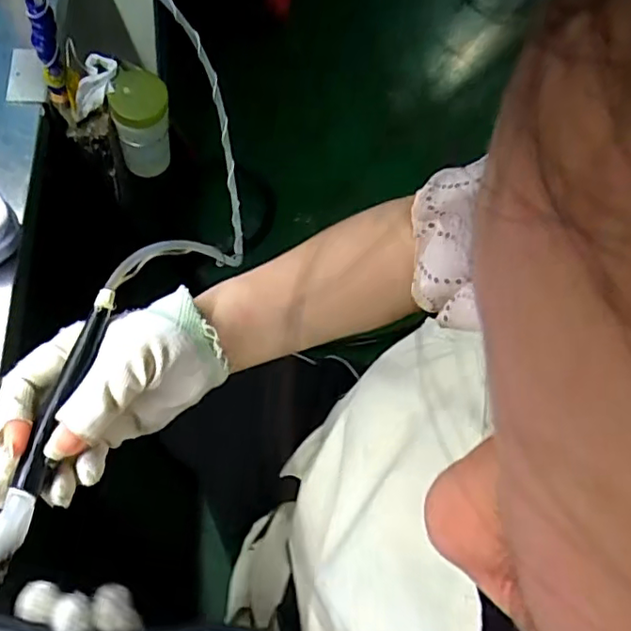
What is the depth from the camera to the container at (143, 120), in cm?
82.6
